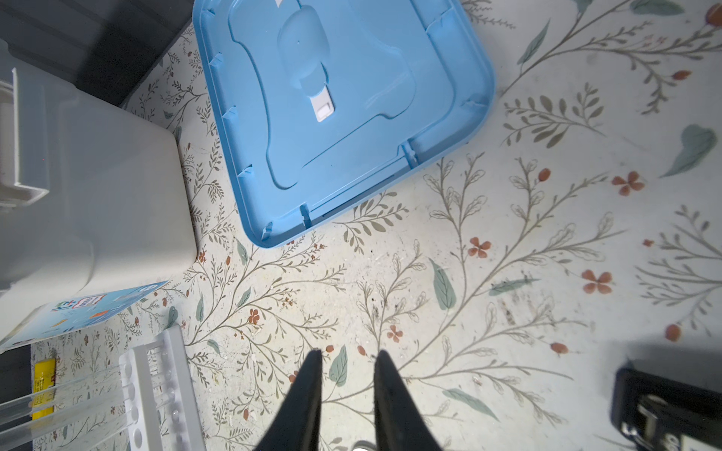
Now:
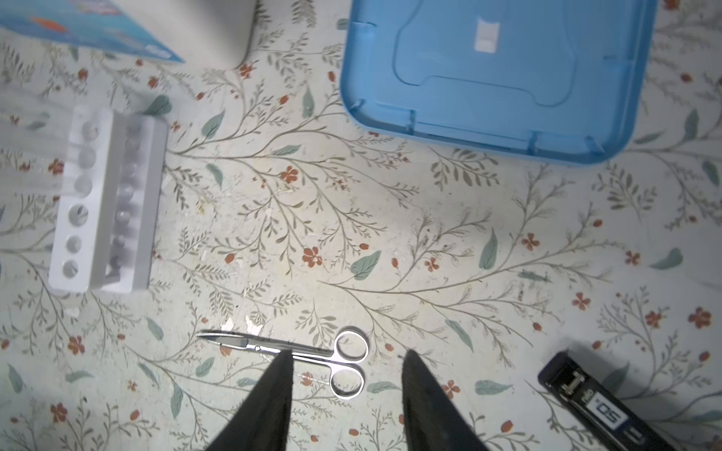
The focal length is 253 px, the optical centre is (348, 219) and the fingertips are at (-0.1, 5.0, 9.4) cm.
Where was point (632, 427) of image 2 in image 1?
out of view
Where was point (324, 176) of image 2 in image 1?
[274, 302]
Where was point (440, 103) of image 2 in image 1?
[319, 182]
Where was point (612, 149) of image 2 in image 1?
[490, 95]
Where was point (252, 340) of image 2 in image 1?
out of view
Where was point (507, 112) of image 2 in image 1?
[372, 144]
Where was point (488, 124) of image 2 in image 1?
[363, 168]
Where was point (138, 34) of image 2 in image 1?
[127, 291]
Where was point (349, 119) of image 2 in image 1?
[267, 245]
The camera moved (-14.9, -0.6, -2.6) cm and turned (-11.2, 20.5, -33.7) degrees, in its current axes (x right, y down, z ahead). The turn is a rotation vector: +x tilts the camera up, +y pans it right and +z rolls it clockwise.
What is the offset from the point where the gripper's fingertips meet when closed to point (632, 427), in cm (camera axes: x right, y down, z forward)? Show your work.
Same point in image 1: out of view, so can't triangulate
Estimated depth ≈ 17.2 cm
Right of the camera ≈ 19.4 cm
Down from the camera ≈ 13.2 cm
Offset = (right, down, depth) - fingertips = (19.4, 13.2, 17.2) - (-0.1, 5.0, 9.4) = (19.5, 8.2, 7.8) cm
Between the fingers? no
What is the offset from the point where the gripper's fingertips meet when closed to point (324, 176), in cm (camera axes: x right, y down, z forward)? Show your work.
Same point in image 1: (274, 302)
Lens distortion: small
With the camera's turn undone = (274, 302) rotated by (11.2, -20.5, 33.7) degrees = (140, 170)
Shift in x = 140 - 324 = -184 px
Pixels from centre = 140 - 348 = -208 px
Depth = (focal length * move right - pixels from centre * move ahead) / shift = (253 * (-14.9) - (-208) * (-2.6)) / (-184) = (-3769.7 - 540.8) / (-184) = -4310.5 / (-184) = 23.4 cm
Right of the camera ≈ -2.2 cm
Down from the camera ≈ -3.8 cm
Offset = (right, down, depth) - fingertips = (-2.2, -3.8, 23.4) - (-0.1, 5.0, 9.4) = (-2.1, -8.8, 14.0) cm
Between the fingers? no
